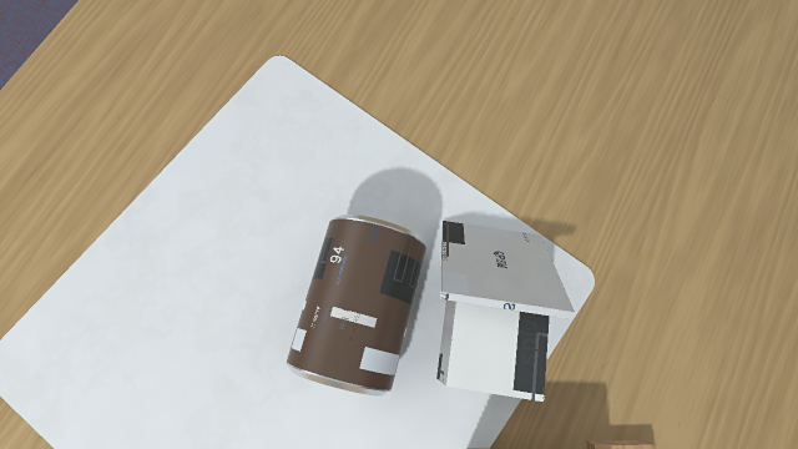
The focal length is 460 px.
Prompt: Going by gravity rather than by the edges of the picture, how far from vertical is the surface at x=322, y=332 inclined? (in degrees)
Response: 67°.

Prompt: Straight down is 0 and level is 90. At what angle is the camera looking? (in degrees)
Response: 15°.

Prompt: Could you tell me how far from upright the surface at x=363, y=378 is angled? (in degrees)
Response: 60°.

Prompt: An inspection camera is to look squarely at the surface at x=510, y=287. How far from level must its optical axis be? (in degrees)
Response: 40°.

